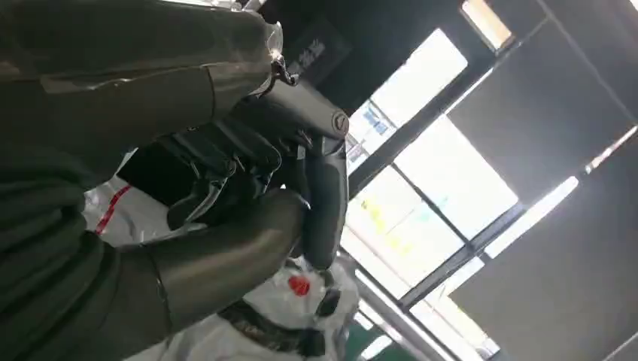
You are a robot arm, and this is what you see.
Operator: Is the spot at pixel column 139, row 181 less than 20 cm from the camera? Answer yes or no.
Robot: no
Operator: Give me the range from the camera to the spot at pixel column 150, row 190. Report lengths in cm.
Robot: 38.1 cm
Operator: I want to know how far the spot at pixel column 273, row 19 is from the camera. Report lengths in cm.
Robot: 33.0 cm
Operator: How far is the spot at pixel column 273, row 19 away from the spot at pixel column 150, row 190 in cm?
Robot: 24.1 cm
